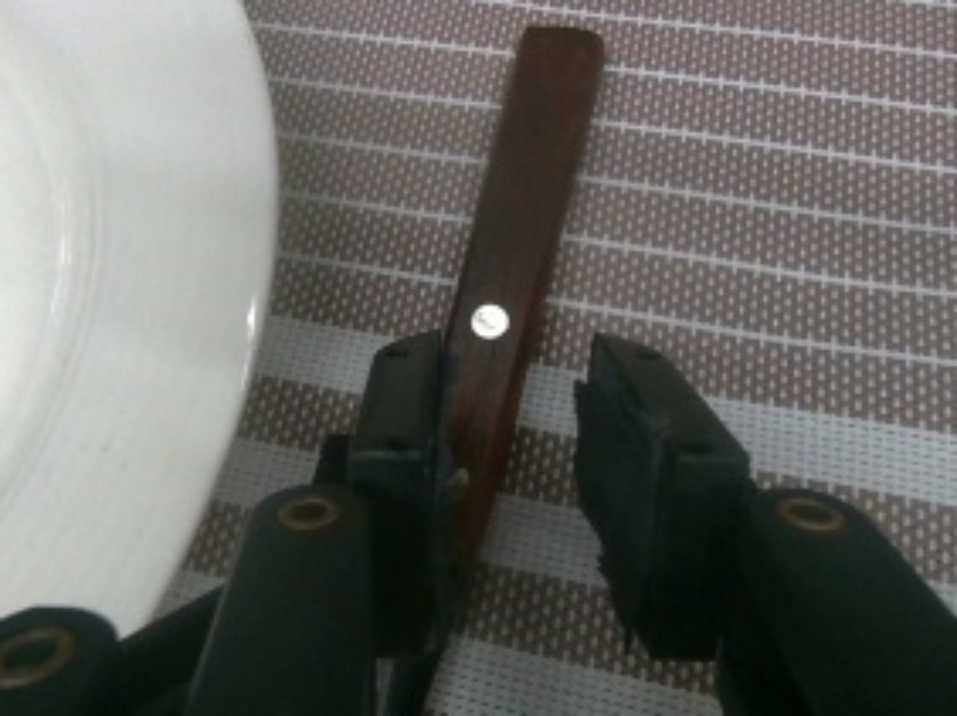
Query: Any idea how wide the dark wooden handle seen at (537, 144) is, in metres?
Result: 0.014 m.
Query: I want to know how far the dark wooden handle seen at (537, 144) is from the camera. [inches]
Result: 5.1 in.
